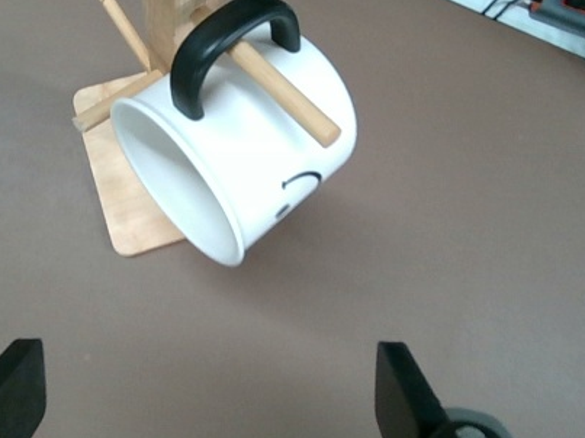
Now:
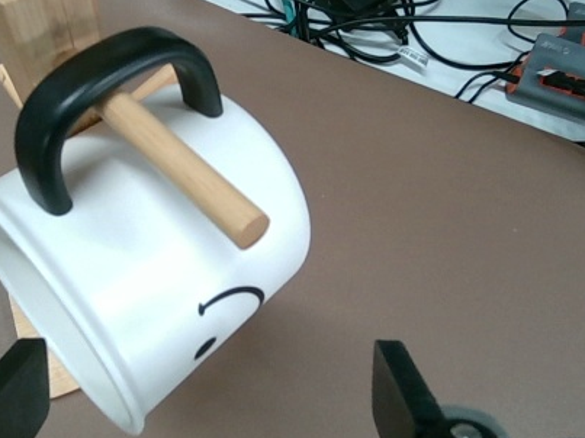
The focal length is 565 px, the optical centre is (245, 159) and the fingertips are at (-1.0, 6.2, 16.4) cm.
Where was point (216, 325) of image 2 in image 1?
[290, 196]
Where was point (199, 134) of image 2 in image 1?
[283, 64]
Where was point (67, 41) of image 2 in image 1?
[202, 1]
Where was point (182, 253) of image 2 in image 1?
[275, 148]
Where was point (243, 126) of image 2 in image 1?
[314, 58]
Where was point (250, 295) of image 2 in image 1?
[313, 177]
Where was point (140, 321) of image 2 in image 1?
[248, 191]
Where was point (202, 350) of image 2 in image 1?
[280, 212]
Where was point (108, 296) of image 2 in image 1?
[229, 172]
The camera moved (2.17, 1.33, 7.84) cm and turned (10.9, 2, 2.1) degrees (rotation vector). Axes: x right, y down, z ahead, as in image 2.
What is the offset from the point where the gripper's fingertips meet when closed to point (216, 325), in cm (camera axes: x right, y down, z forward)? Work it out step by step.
Match in image 1: (290, 196)
Lens distortion: small
With the camera's turn undone = (290, 196) rotated by (-10.9, -2, -2.1) degrees = (275, 305)
Disparity in x = 275 - 216 = 59 px
Pixels from centre = 275 - 245 = 30 px
Depth = (focal length * move right - pixels from centre * move ahead) / disparity = (565 * 2.17 - 30 * 7.84) / 59 = (1226.05 - 235.2) / 59 = 990.85 / 59 = 16.8 cm
Right of the camera = (x - centre x) * depth / focal length = (216 - 245) * 16.8 / 565 = -0.9 cm
Down from the camera = (y - centre y) * depth / focal length = (325 - 159) * 16.8 / 565 = 4.9 cm
From the fingertips = (right, down, depth) - fingertips = (-0.9, 4.9, 16.8) - (-1.0, 6.2, 16.4) = (0.1, -1.3, 0.4) cm
Between the fingers? maybe
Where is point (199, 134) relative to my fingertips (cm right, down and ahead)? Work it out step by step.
Match in image 1: (283, 64)
Lens distortion: small
With the camera's turn undone = (283, 64) rotated by (-10.9, -2, -2.1) degrees = (261, 171)
Disparity in x = 261 - 199 = 62 px
Pixels from centre = 261 - 245 = 16 px
Depth = (focal length * move right - pixels from centre * move ahead) / disparity = (565 * 2.17 - 16 * 7.84) / 62 = (1226.05 - 125.44) / 62 = 1100.61 / 62 = 17.8 cm
Right of the camera = (x - centre x) * depth / focal length = (199 - 245) * 17.8 / 565 = -1.4 cm
Down from the camera = (y - centre y) * depth / focal length = (134 - 159) * 17.8 / 565 = -0.8 cm
From the fingertips = (right, down, depth) - fingertips = (-1.4, -0.8, 17.8) - (-1.0, 6.2, 16.4) = (-0.4, -7.0, 1.4) cm
Between the fingers? no
